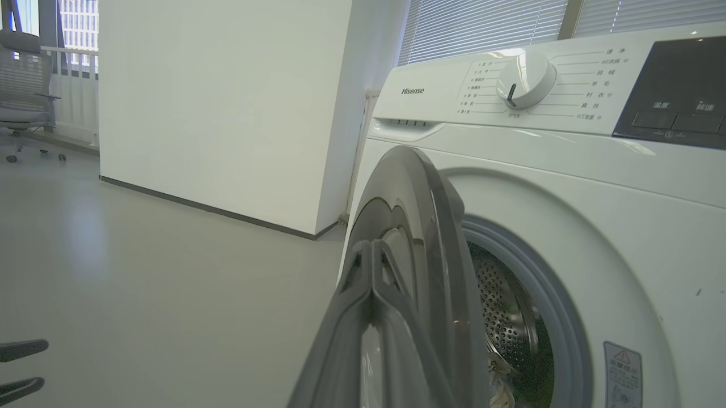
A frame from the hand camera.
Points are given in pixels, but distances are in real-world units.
Q: How long would a straight line from the spot at pixel (275,353) to the spot at pixel (296,320) be? A rough figure will do.
A: The real-world distance between the spot at pixel (275,353) and the spot at pixel (296,320) is approximately 0.18 metres.
Q: I want to know how far the spot at pixel (623,388) is from the camera. A rough figure will do.
A: The photo places the spot at pixel (623,388) at a depth of 0.20 metres.
Q: Need to know if the spot at pixel (148,379) is further from the camera than the spot at pixel (572,268).
A: yes
Q: For my depth test, please say which of the spot at pixel (672,143) and the spot at pixel (96,335) is the farther object.
A: In terms of distance to the camera, between the spot at pixel (672,143) and the spot at pixel (96,335) the larger belongs to the spot at pixel (96,335).
Q: Report the depth value at the spot at pixel (296,320). A rough figure will do.
A: The camera sees the spot at pixel (296,320) at a depth of 1.03 metres.
